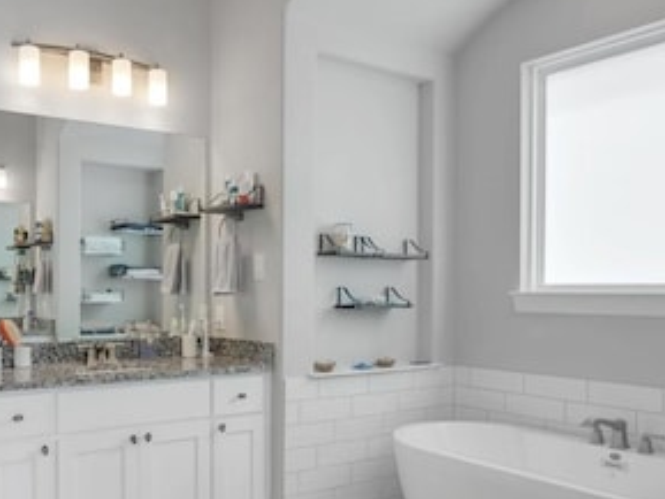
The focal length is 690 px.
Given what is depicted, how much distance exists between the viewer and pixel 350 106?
3.60 metres

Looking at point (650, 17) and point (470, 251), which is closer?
point (650, 17)

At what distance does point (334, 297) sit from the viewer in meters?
3.50

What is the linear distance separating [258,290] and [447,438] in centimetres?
112

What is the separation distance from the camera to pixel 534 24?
3.57 m

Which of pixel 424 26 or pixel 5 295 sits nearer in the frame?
pixel 5 295

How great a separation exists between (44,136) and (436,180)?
1994mm

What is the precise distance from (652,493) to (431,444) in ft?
2.89

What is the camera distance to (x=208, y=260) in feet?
11.5

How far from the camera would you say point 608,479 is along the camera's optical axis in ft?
9.83

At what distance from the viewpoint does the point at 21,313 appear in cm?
294

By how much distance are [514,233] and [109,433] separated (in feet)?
7.09

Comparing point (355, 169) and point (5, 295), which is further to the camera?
point (355, 169)

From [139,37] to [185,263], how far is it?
1.15m

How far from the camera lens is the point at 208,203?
3.57 meters

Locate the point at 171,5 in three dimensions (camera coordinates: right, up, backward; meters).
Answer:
(-0.84, 1.24, -3.56)

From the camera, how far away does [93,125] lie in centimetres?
321

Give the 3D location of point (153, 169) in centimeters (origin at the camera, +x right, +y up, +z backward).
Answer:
(-91, 40, -341)

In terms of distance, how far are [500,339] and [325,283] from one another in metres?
0.93

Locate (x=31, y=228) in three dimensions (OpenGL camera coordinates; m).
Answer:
(-1.36, 0.09, -2.96)

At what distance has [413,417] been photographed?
364cm
